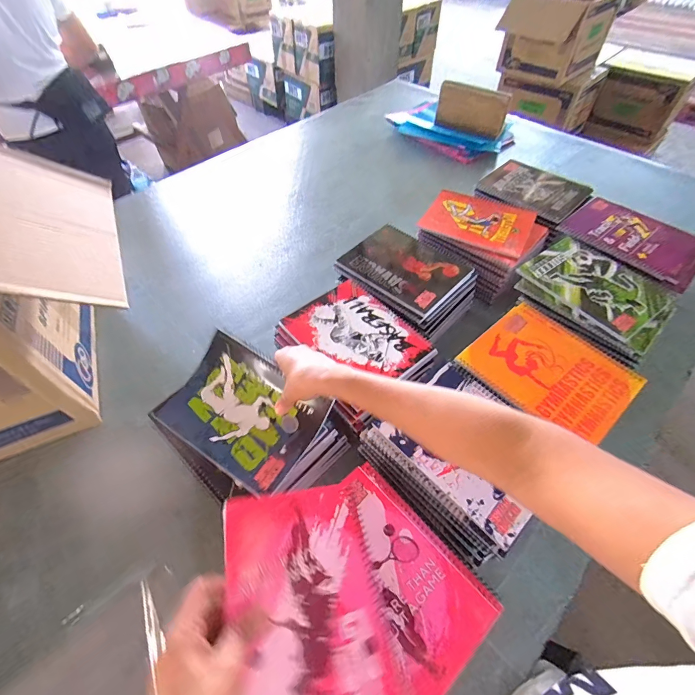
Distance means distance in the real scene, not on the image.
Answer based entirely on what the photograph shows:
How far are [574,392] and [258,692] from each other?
477 millimetres

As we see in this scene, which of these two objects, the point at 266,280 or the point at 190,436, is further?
the point at 266,280

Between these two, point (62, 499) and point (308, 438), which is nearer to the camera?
point (308, 438)

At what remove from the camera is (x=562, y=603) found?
0.435 meters

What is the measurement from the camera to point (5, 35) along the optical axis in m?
1.139

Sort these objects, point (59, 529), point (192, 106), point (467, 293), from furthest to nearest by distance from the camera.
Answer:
1. point (192, 106)
2. point (467, 293)
3. point (59, 529)

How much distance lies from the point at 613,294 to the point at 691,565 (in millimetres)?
505

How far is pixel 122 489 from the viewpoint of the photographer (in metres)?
0.526

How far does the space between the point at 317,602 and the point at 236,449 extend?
0.192 meters

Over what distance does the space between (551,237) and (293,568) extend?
71.4cm

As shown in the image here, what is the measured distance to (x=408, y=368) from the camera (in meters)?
0.520

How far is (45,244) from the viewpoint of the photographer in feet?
1.578

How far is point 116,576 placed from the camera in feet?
1.531

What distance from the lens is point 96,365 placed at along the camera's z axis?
649 millimetres

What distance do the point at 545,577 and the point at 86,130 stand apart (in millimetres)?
1966

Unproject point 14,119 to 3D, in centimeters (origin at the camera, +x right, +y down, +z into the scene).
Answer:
(-118.8, -81.3, 130.2)

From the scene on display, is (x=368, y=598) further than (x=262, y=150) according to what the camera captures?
No

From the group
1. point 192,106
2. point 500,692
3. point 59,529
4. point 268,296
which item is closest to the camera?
point 500,692

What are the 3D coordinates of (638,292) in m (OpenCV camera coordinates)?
(0.472, -0.089, 0.592)

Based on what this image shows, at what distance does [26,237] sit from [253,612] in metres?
0.524

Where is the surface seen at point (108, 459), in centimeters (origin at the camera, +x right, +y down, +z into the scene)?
(-36.0, 16.8, 54.9)

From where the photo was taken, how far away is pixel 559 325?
1.864 feet

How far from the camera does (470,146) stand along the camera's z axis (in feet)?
3.628
